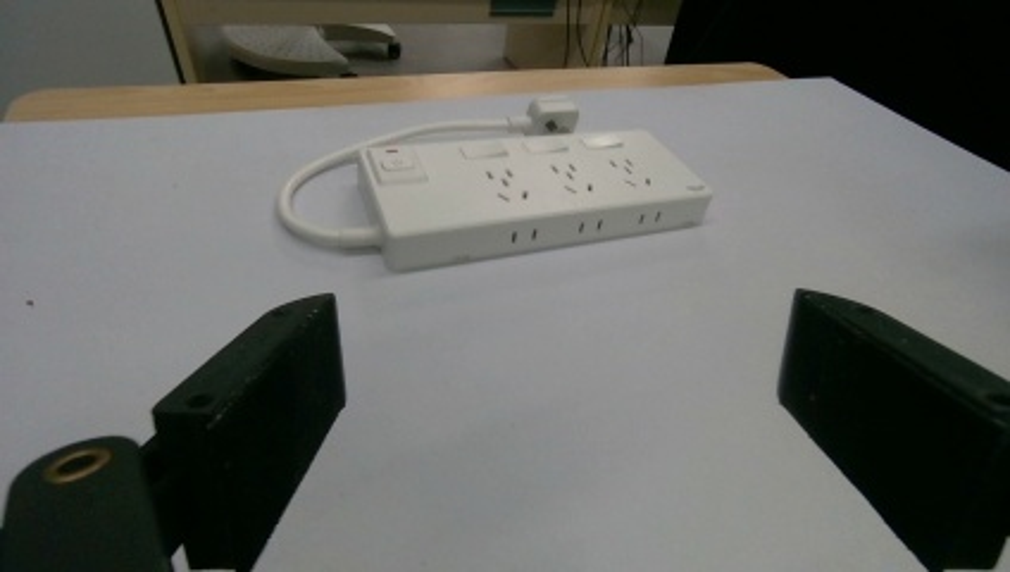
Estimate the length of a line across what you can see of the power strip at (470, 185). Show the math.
Actual size ~ 26.2 cm
Edges: (277, 216), (672, 153)
Size in the image = sqrt((672 - 277)**2 + (216 - 153)**2) = 400 px
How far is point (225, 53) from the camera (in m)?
1.826
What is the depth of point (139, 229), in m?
0.273
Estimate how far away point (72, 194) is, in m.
0.285
